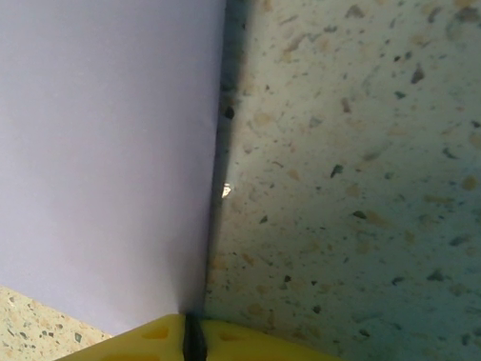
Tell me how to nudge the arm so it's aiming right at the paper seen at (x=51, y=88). left: 33 millimetres and up: 56 millimetres
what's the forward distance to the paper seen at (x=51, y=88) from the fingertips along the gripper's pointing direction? around 18 millimetres
